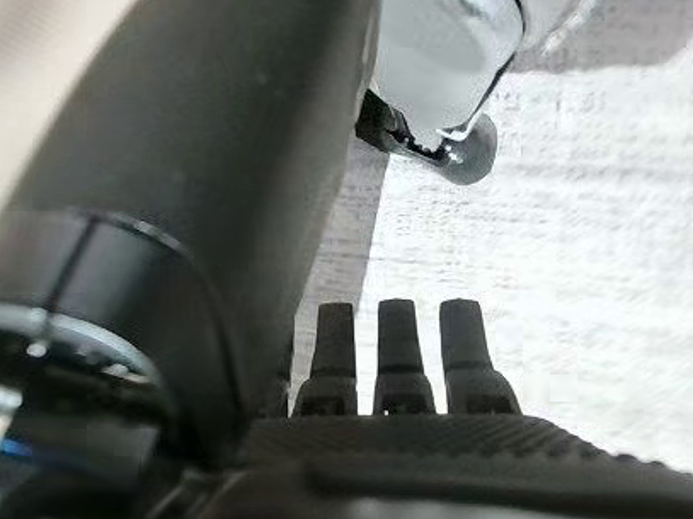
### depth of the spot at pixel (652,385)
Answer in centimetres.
About 54 cm

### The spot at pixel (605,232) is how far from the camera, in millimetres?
About 550 mm

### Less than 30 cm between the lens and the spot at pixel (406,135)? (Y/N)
N

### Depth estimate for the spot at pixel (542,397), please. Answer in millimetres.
About 567 mm

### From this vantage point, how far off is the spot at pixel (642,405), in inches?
About 21 in

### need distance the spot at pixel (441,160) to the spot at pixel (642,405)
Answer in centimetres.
About 33 cm

